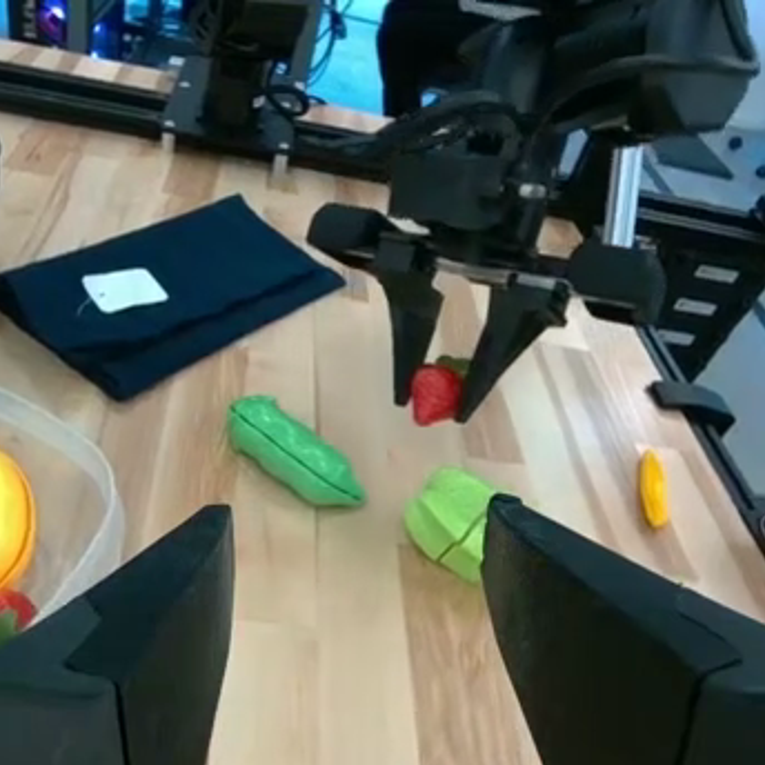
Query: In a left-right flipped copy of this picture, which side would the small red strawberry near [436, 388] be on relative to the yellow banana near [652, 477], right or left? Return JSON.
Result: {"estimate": "right"}
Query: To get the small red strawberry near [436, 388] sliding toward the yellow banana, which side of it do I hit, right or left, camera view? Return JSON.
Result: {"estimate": "left"}
